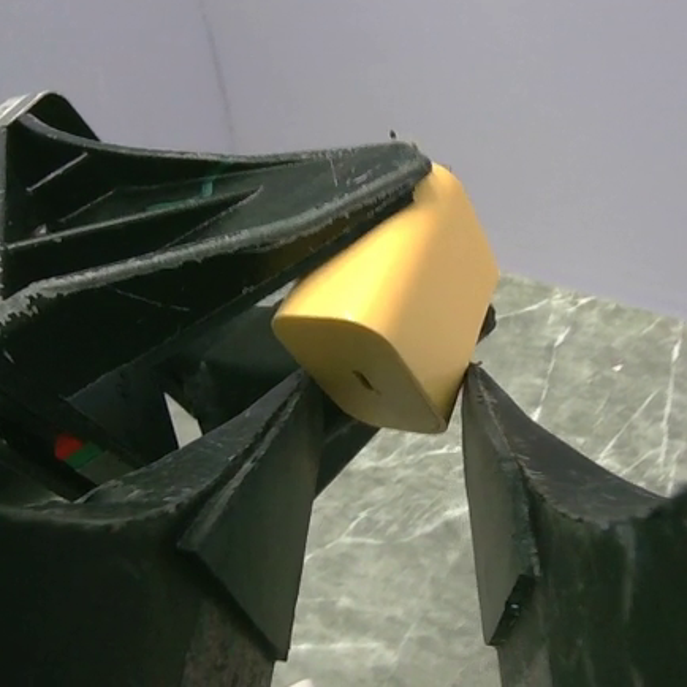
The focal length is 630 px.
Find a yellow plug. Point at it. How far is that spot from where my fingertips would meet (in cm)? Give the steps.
Where the fingertips would meet: at (388, 381), depth ~ 14.9 cm
Yellow plug: at (383, 323), depth ~ 11.2 cm
Forward = object depth - fingertip depth = 11.2 - 14.9 = -3.7 cm
Right of the fingertips ~ 0.1 cm
Down from the fingertips ~ -1.5 cm
Straight-line distance = sqrt(forward**2 + right**2 + down**2) = sqrt((-3.7)**2 + 0.1**2 + (-1.5)**2) = 4.0 cm
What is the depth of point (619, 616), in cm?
4.4
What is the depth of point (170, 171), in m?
0.144
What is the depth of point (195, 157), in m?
0.142
